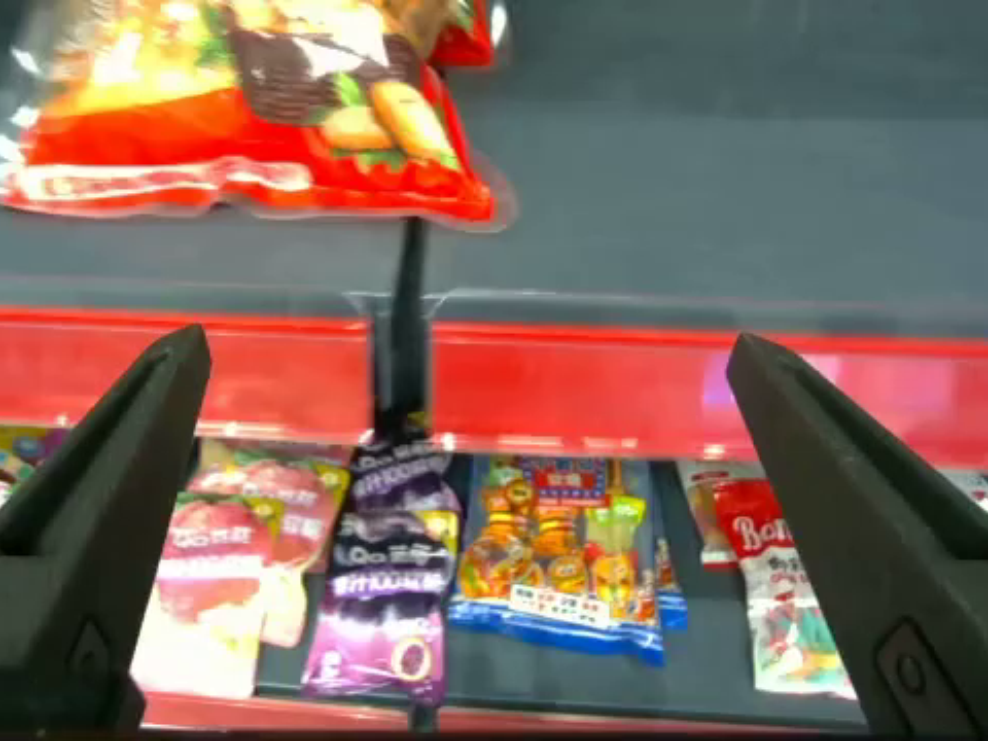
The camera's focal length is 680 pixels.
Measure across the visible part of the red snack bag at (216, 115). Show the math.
True size ≈ 15.2 cm
Opposite edges: (5, 115), (457, 115)
Size in pixels = 457 - 5 = 452 px
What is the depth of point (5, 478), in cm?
49.6
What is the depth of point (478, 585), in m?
0.438
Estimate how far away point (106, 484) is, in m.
0.087
